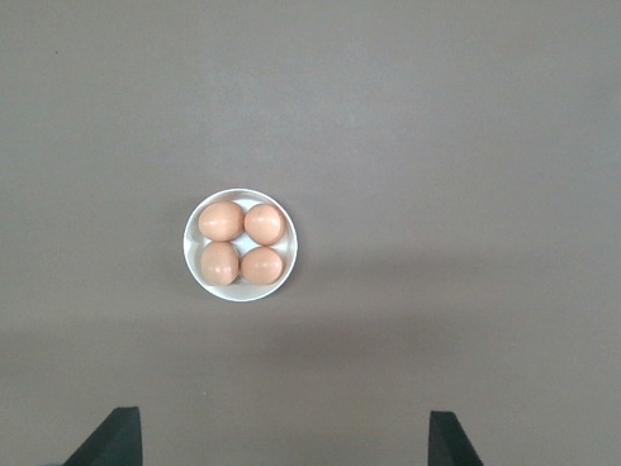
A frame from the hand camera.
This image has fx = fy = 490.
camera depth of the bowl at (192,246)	52.7 cm.
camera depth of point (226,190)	55.3 cm.
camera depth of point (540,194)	54.3 cm.
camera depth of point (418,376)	57.0 cm.
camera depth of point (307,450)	58.3 cm.
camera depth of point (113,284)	56.9 cm.
